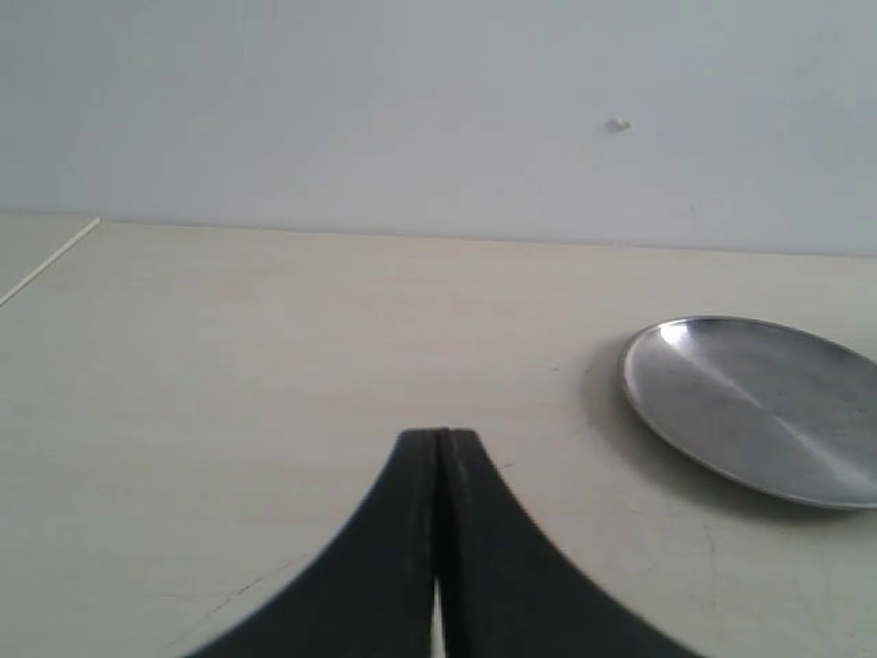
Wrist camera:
sideways alignment to the plate located at 752,411: 21.3 centimetres to the right.
the plate located at 752,411 camera distance: 46.0 centimetres.
